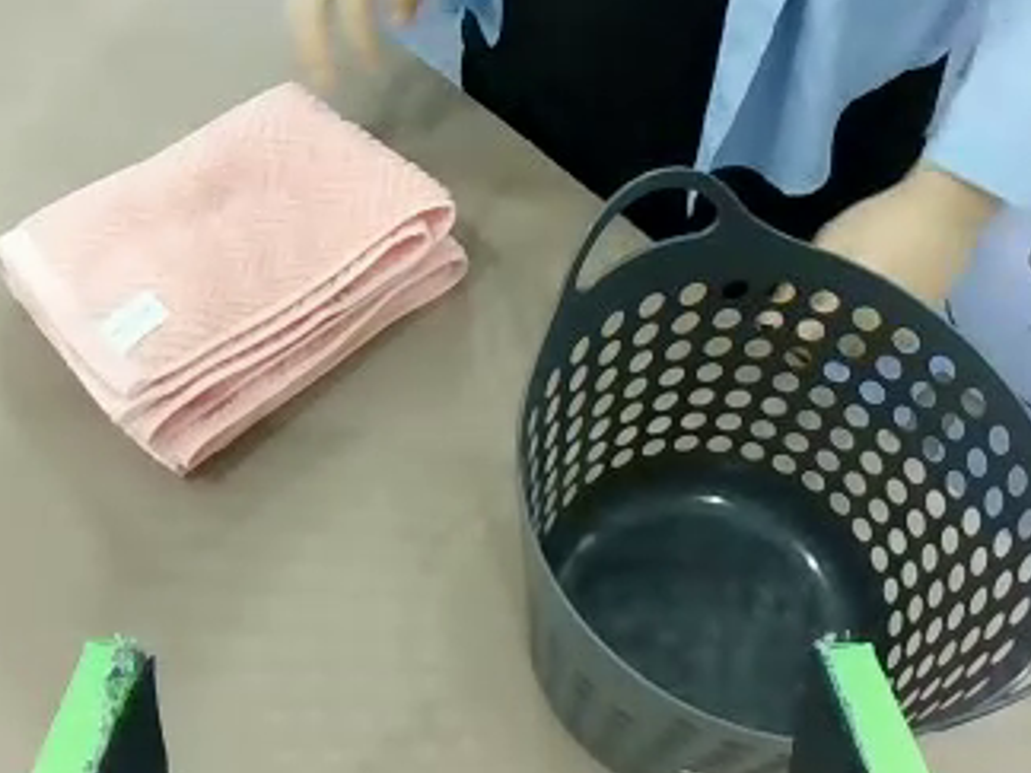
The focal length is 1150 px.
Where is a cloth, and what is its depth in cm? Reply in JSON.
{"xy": [205, 278], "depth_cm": 67.3}
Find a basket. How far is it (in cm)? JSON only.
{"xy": [771, 459], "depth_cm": 62.6}
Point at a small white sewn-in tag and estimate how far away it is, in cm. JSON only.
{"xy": [141, 310], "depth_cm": 65.5}
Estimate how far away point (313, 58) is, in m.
0.77
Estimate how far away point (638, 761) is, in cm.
51.2
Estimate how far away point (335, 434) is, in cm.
68.1
